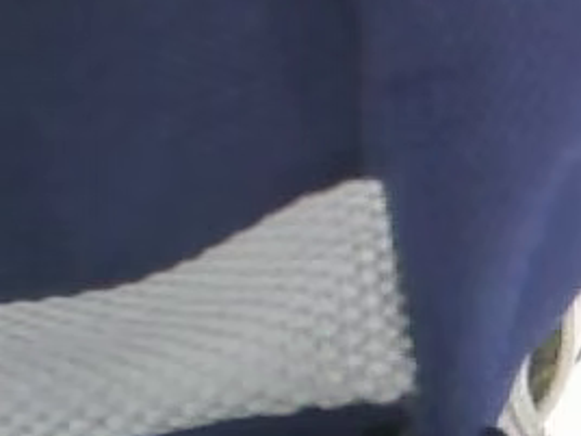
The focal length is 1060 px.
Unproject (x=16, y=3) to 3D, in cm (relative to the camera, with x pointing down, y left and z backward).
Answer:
(-2.4, 3.1, -12.5)

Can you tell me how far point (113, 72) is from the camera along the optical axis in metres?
0.122

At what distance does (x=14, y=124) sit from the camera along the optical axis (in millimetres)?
125

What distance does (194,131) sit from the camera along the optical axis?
120mm

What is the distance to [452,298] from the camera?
0.100 metres

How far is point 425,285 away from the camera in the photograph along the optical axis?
0.333ft

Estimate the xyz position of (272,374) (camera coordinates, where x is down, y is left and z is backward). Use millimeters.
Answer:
(15, 2, -104)

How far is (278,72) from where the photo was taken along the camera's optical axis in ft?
0.387

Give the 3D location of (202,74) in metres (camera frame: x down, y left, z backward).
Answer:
(-0.016, 0.010, -0.120)

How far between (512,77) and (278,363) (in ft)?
0.119

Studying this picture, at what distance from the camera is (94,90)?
12.3 cm

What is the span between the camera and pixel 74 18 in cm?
12.4

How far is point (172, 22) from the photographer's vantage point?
0.120m

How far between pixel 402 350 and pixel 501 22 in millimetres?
34

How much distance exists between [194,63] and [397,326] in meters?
0.039
